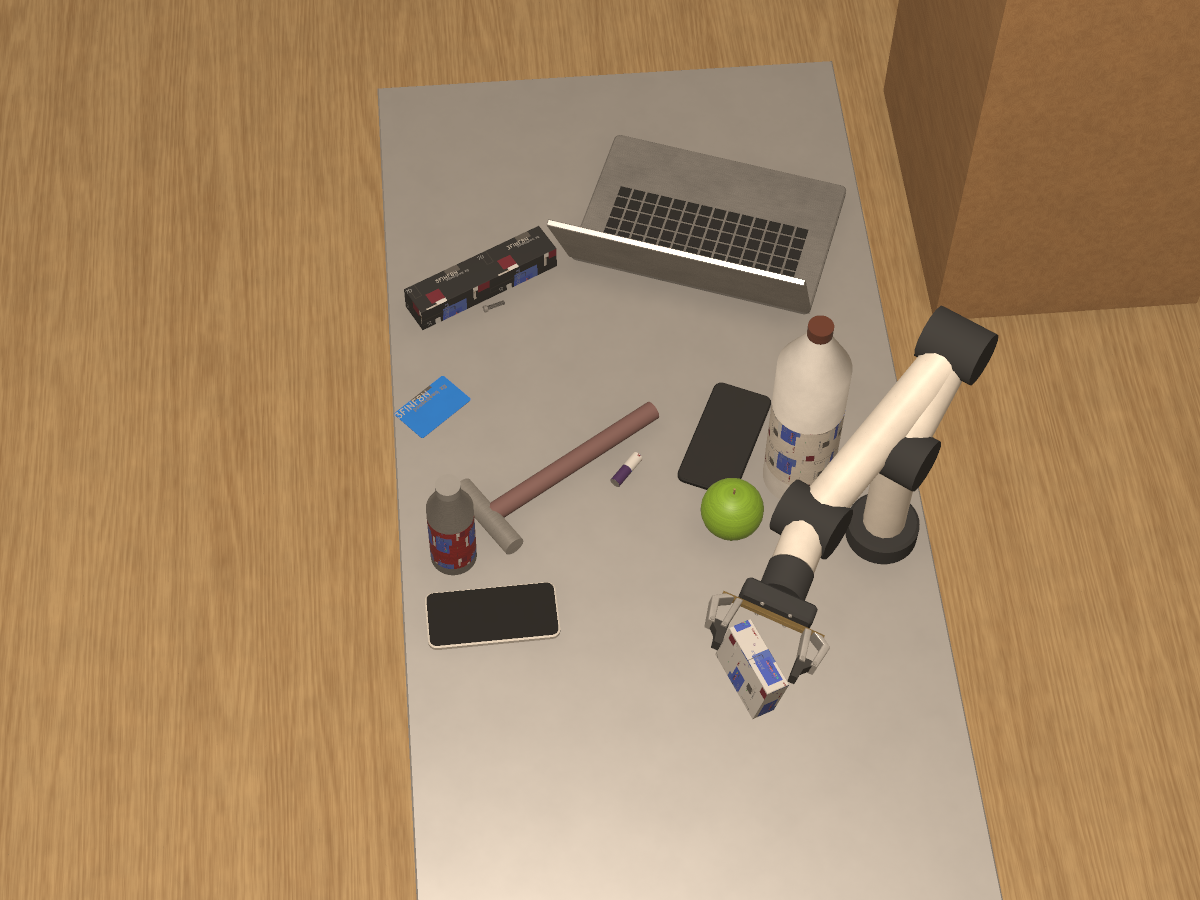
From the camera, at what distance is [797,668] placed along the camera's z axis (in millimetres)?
2440

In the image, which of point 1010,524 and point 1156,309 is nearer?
point 1010,524

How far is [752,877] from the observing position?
2462 millimetres

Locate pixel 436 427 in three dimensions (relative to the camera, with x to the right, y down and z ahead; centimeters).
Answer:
(-20.7, -2.9, 279.3)

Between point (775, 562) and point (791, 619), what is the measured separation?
2.68 inches

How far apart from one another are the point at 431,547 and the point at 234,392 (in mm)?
1259

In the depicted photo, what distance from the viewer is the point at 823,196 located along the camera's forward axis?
299.6 centimetres

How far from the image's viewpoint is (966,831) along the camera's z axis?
8.187 ft

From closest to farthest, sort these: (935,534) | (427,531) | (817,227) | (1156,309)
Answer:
(427,531) < (817,227) < (935,534) < (1156,309)

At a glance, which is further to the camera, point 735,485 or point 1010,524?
point 1010,524

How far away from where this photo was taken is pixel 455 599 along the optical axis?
8.680 ft

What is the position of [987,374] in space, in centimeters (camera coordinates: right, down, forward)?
(67.7, -13.2, 384.8)

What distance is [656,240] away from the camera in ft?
9.675

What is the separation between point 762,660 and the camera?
240.7cm

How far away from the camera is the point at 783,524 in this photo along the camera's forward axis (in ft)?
8.312

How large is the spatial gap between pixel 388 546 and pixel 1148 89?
4.664 feet

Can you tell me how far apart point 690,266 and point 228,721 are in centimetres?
118.4
